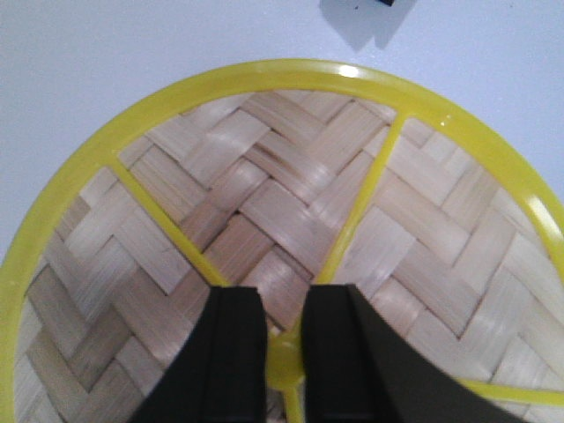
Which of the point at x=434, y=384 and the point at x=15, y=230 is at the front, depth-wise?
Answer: point at x=434, y=384
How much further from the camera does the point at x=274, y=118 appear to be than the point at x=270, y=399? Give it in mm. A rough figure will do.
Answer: 55
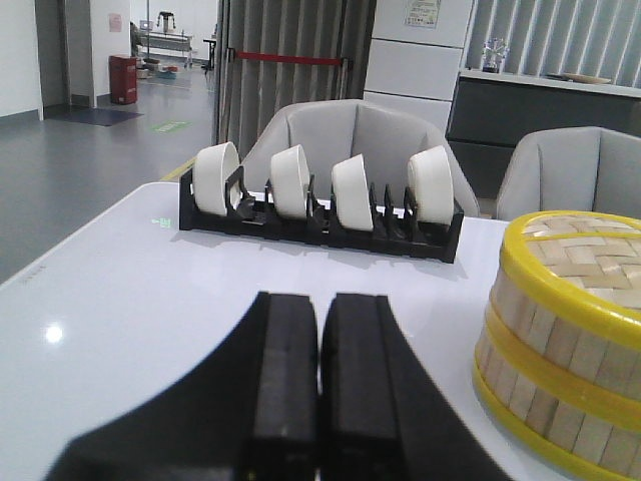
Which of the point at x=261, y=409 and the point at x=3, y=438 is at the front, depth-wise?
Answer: point at x=261, y=409
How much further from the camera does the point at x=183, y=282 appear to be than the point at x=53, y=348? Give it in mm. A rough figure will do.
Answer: 136
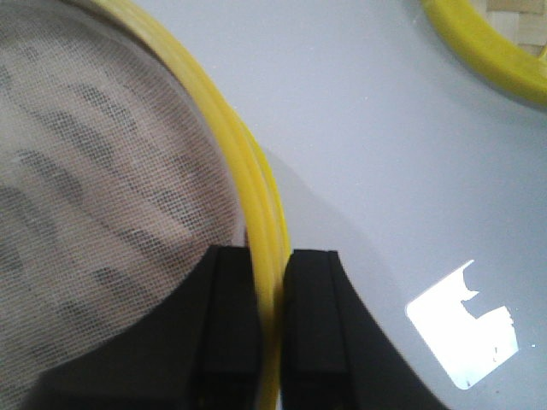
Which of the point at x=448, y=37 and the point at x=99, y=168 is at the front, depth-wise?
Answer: point at x=99, y=168
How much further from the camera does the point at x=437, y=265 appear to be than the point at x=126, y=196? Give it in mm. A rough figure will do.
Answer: 83
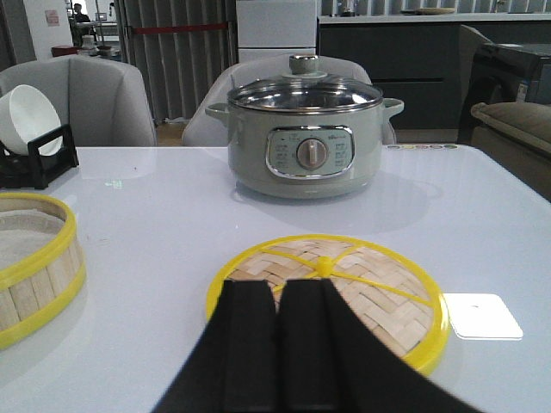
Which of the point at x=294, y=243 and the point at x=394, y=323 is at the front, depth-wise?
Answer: point at x=394, y=323
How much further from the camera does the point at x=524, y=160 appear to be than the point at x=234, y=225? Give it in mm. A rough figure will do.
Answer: 763
